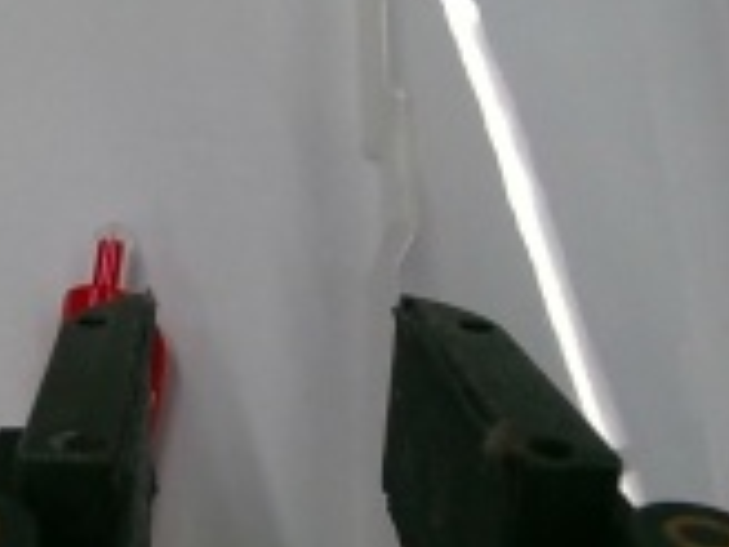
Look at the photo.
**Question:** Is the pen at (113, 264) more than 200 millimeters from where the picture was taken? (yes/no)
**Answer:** no

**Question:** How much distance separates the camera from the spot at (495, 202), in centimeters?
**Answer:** 16.7 centimeters

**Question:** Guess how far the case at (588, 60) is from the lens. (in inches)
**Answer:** 7.1 inches

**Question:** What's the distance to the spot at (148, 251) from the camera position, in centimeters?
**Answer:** 15.2 centimeters

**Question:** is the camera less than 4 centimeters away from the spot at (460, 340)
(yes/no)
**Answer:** no

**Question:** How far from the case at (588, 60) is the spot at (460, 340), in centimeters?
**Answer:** 10.3 centimeters

